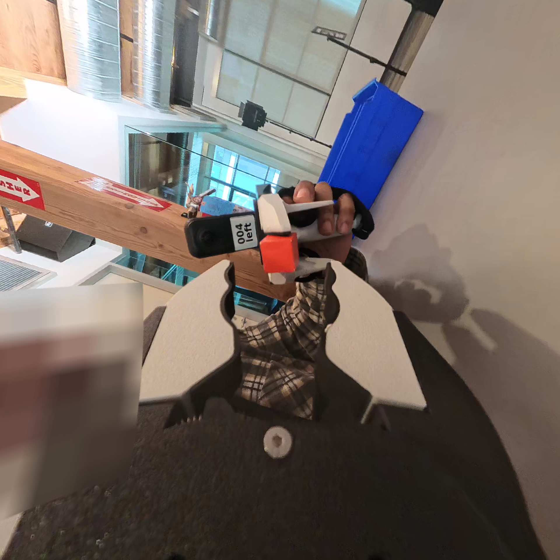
At what distance from the camera does the wooden beam at <91, 206> appear? Tell me briefly.
Answer:
32.4 inches or so.
Nearer to camera: the red cube at <277, 253>, or the blue box at <369, 145>? Answer in a sentence.
Answer:
The red cube is closer.
Estimate the camera's range to the surface at <309, 231>. Answer in a sentence.
Answer:
The depth is 9.0 inches.
